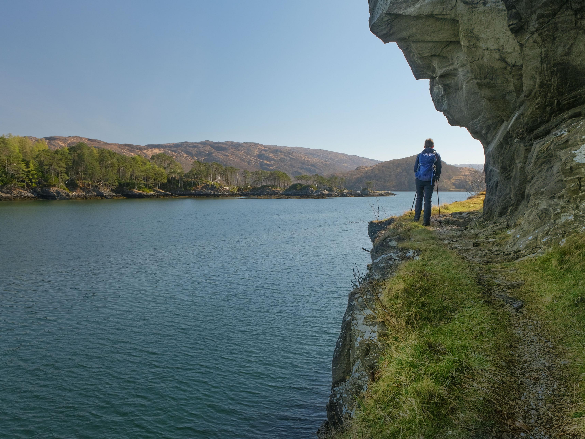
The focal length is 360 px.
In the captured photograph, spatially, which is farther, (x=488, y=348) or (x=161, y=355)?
(x=161, y=355)

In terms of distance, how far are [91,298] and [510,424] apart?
55.9 ft

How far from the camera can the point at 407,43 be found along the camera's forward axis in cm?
1488

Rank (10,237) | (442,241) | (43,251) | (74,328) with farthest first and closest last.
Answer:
(10,237) → (43,251) → (74,328) → (442,241)

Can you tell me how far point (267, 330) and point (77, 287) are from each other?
10928 millimetres

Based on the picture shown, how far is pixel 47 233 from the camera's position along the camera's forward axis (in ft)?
119

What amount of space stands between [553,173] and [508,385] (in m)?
6.16

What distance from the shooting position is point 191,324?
44.7 ft

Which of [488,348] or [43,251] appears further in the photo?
[43,251]

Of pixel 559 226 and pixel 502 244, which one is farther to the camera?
pixel 502 244

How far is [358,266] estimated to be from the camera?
23374 mm

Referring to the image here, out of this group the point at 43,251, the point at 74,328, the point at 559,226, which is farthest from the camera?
the point at 43,251

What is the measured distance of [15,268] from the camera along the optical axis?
854 inches

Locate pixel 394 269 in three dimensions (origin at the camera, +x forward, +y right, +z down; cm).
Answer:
(916, 261, 127)

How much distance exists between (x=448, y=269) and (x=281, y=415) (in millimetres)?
5267

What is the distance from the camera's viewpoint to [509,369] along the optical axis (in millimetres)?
4558

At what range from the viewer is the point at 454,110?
1630 centimetres

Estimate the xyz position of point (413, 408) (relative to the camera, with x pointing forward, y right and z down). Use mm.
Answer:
(4492, 1521, 2380)

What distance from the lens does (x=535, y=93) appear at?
31.2ft

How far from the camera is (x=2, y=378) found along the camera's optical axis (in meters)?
9.83

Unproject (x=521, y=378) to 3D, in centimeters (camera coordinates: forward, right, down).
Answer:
(441, 282, 196)

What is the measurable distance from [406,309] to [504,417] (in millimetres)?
2371

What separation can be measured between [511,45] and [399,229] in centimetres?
687
